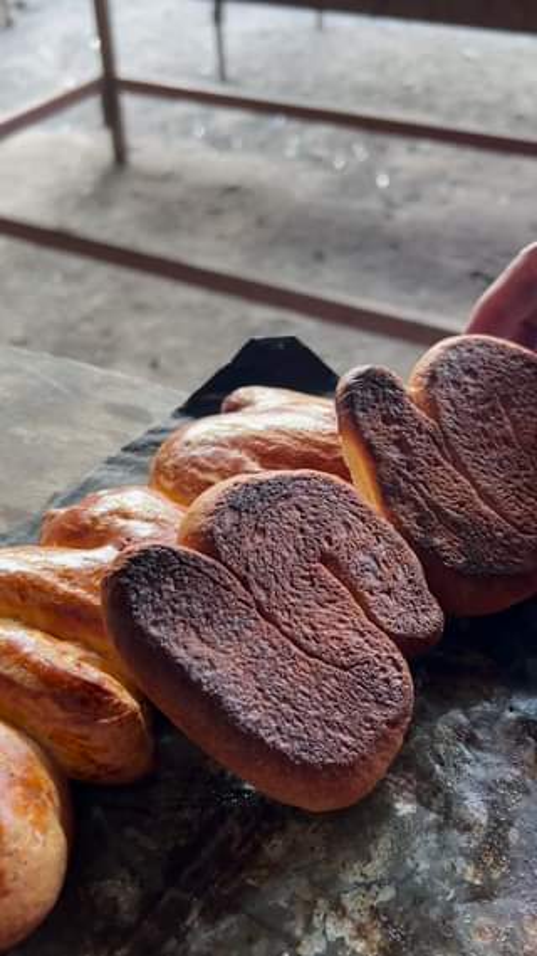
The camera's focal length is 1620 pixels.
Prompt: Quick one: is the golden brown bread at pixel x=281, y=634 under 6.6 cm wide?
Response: no

